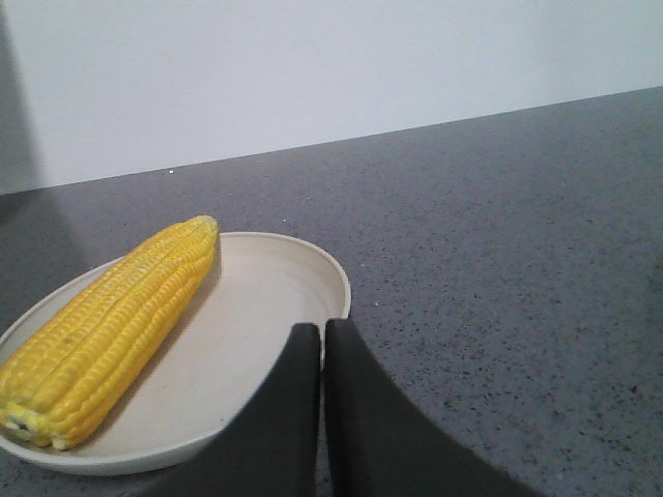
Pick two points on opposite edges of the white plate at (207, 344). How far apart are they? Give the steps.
Actual size ≈ 17.3 cm
Endpoints: (68, 471), (316, 246)
Apparent size = √((316 - 68)² + (471 - 246)²) = 335 px
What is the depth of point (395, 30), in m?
0.602
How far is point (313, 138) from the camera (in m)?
0.641
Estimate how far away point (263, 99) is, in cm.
62.2
